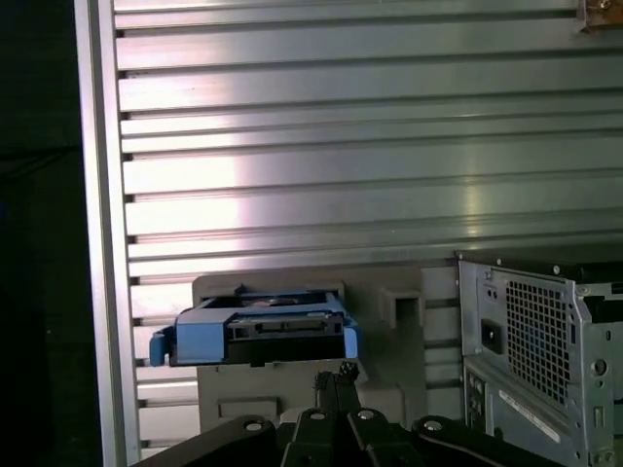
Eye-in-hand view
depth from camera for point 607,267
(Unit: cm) 20.6 cm, roughly.
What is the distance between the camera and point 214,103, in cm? It's about 36.9 cm away.
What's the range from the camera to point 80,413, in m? Roughly 1.184 m from the viewpoint.
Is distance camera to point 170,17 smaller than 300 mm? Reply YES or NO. NO
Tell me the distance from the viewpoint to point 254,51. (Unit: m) It's about 0.368 m away.
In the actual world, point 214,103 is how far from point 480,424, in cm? They're about 38.1 cm apart.
